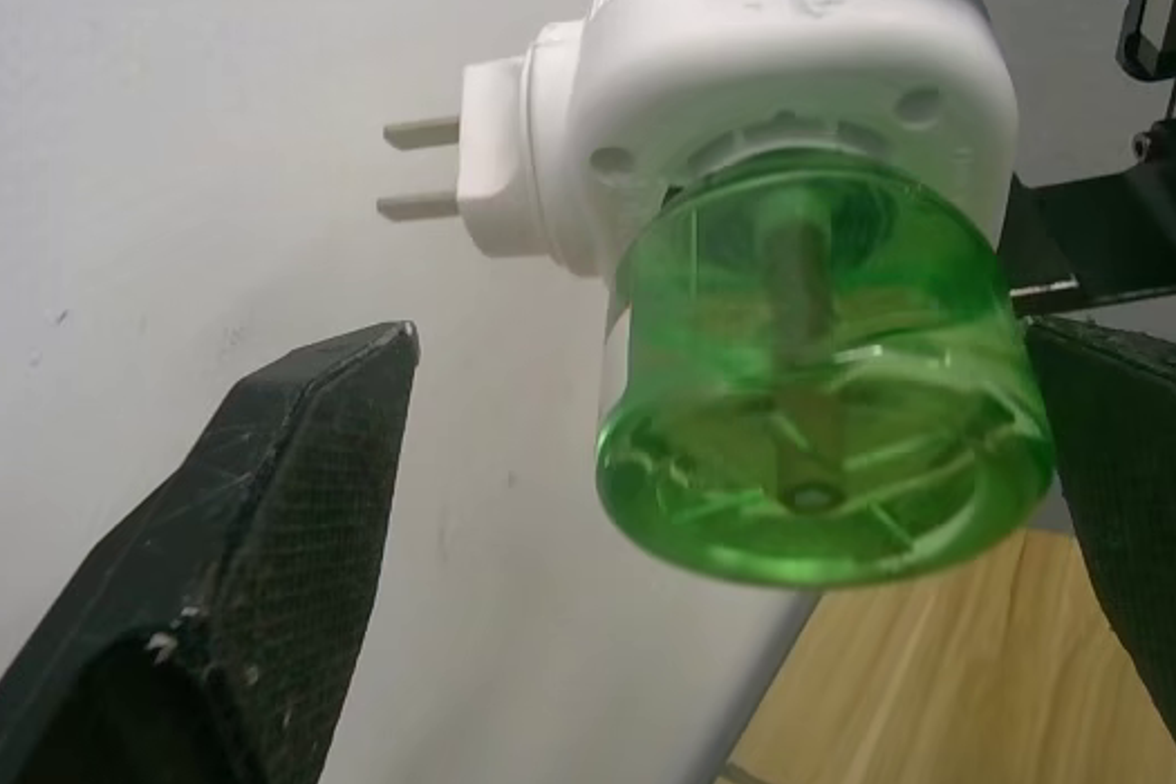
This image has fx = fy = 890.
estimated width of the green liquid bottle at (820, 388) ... 4.0 cm
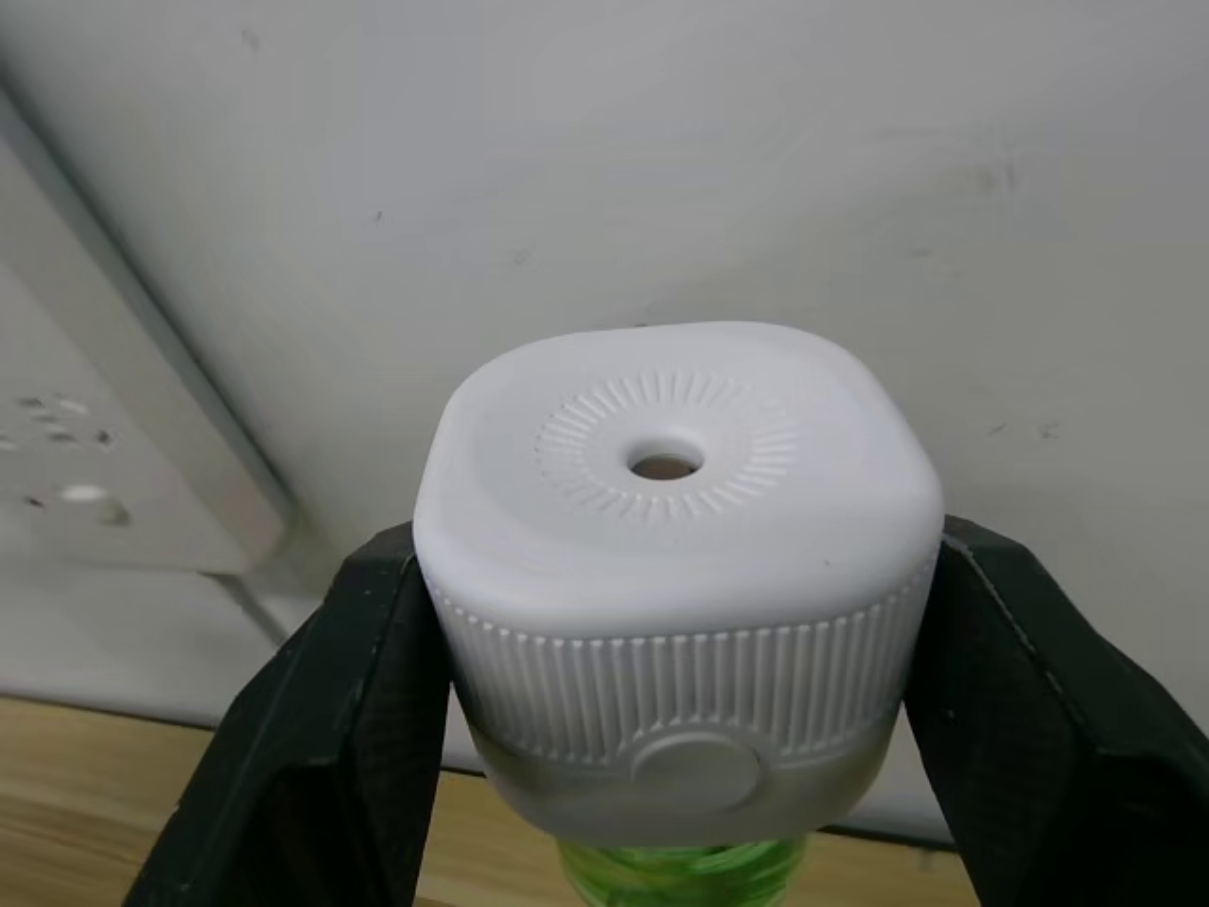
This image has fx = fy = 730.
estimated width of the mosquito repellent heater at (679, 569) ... 5.0 cm
